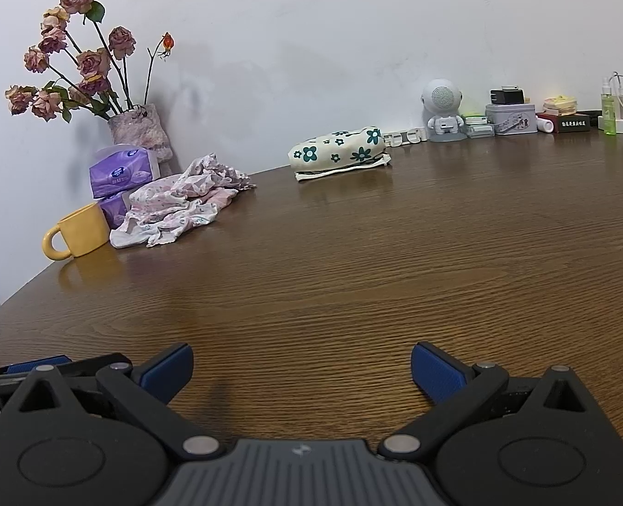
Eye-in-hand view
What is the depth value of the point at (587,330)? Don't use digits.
five inches
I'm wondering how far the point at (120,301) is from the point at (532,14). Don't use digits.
thirty-eight inches
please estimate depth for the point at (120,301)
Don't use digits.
twelve inches
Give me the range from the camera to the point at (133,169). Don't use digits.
twenty-four inches
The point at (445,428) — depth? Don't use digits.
two inches
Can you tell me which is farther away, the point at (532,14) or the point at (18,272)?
the point at (18,272)
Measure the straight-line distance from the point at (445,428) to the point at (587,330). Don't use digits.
six inches
